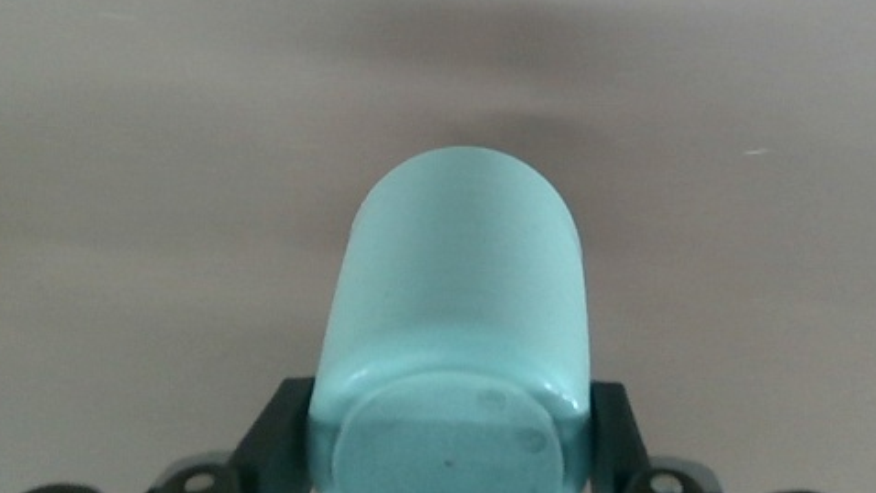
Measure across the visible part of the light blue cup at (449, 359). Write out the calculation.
Physical size ~ 5.3 cm
Endpoints: (321, 359), (587, 359)
Size in pixels = 587 - 321 = 266 px
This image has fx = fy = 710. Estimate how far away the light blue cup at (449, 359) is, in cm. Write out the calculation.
Depth = focal length * physical size / size in pixels = 710 * 5.3 / 266 = 14.1 cm
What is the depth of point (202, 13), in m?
0.315
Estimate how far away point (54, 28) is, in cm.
31.6
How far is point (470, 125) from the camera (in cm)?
33.3
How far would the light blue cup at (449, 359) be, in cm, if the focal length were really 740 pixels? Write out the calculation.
Depth = focal length * physical size / size in pixels = 740 * 5.3 / 266 = 14.7 cm
